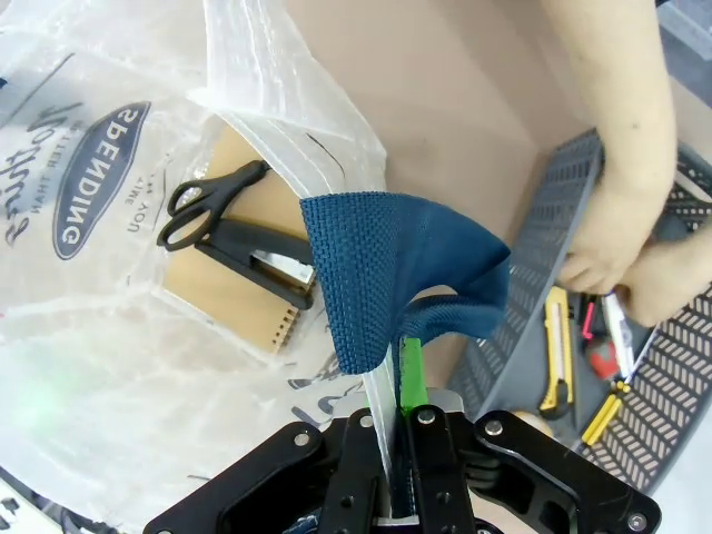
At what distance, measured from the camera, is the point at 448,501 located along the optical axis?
0.075 metres

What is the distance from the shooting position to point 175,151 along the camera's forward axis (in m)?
0.358

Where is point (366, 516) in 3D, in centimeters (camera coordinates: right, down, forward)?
(0.2, 5.2, 7.5)

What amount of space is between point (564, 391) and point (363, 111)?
341 mm

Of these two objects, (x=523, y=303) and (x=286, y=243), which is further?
(x=286, y=243)

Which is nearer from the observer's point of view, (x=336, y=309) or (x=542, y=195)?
(x=336, y=309)

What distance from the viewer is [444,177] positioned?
36.0cm

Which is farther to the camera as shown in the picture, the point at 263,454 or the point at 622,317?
the point at 622,317

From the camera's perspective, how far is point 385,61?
34.3 centimetres

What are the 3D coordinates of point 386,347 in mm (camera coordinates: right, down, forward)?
(8, 19, 105)

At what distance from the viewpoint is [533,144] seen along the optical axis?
1.144 feet

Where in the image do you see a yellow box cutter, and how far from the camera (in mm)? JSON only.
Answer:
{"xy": [555, 346], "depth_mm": 366}

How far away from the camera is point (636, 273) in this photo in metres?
0.282

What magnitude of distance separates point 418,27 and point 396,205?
327mm

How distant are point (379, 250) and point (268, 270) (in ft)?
0.899

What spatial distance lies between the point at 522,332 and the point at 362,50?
0.939 feet

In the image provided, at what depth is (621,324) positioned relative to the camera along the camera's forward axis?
34.7 cm

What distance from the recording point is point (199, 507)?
77 mm
